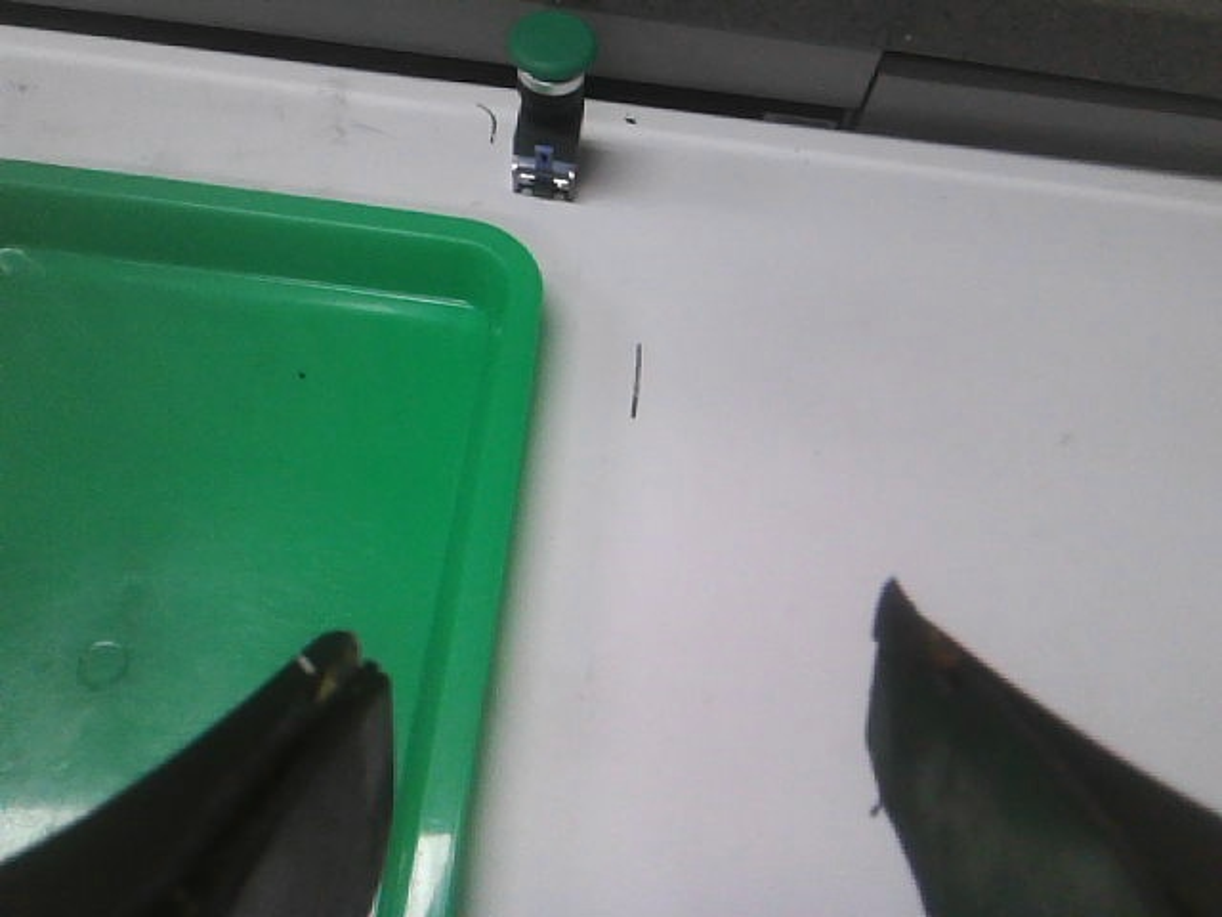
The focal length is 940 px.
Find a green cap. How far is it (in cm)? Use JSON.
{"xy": [554, 46], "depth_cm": 38.8}
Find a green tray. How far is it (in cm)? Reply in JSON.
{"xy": [264, 392], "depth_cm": 37.9}
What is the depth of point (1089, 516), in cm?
38.9
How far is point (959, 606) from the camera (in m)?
0.364
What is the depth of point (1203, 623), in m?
0.369
